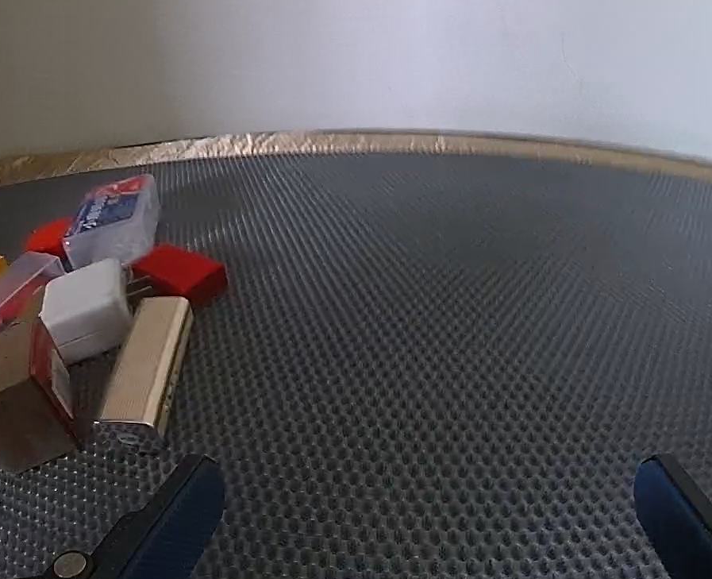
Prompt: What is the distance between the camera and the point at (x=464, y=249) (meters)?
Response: 0.290 m.

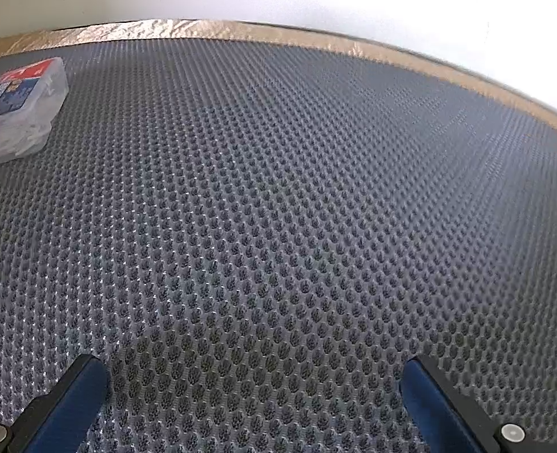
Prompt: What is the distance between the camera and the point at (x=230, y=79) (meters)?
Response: 0.246 m.

